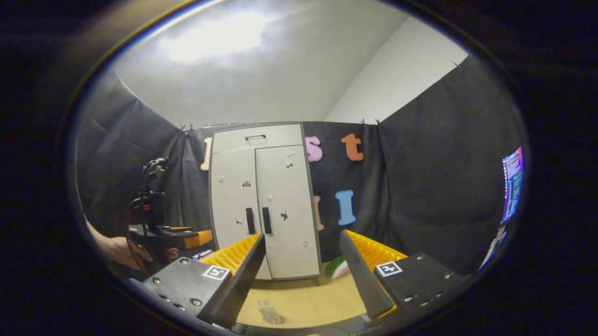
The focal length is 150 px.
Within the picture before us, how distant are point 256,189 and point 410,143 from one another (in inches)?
47.17

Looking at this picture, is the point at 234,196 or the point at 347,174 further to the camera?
the point at 347,174

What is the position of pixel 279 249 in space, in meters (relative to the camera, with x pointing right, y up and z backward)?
(-0.101, -0.443, -0.654)

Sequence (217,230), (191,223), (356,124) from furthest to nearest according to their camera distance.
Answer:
(356,124), (191,223), (217,230)

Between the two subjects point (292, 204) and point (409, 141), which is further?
point (409, 141)

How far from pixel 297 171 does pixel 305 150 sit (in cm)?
14.6

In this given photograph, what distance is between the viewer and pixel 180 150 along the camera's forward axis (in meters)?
1.01

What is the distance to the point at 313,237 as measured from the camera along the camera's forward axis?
2.333 feet

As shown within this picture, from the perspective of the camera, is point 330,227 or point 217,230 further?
point 330,227

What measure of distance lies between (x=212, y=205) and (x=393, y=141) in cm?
152.4

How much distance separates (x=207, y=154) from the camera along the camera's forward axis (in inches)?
42.06

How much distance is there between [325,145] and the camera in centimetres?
130.5

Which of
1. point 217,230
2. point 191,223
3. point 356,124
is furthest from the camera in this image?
point 356,124

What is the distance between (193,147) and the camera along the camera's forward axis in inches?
42.11

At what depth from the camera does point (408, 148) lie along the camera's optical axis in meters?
1.00

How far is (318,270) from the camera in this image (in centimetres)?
66.4

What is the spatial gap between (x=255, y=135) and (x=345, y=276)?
1185 mm

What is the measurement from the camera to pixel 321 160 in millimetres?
1262

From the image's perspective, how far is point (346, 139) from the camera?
1.35m

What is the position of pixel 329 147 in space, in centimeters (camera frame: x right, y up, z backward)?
(26.5, 24.7, -130.7)

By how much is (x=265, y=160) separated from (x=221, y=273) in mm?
708

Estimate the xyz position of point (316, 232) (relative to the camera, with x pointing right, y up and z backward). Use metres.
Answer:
(0.084, -0.360, -0.721)

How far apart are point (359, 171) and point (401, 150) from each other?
450 mm
